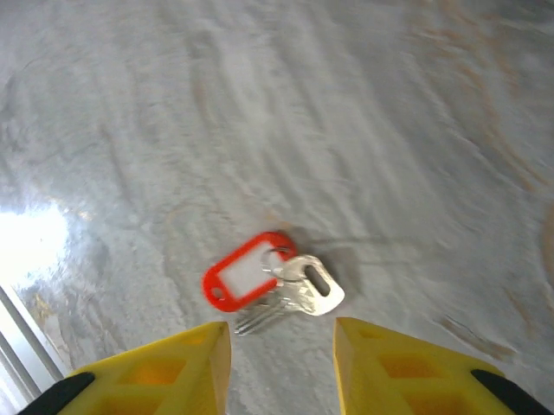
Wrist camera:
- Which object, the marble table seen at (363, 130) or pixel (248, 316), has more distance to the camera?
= pixel (248, 316)
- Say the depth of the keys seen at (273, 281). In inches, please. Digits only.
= 5.4
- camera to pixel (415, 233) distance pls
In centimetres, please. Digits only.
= 11.5
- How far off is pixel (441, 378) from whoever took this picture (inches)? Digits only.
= 2.4
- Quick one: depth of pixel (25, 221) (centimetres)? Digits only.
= 19.7
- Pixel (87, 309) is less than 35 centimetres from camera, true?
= yes
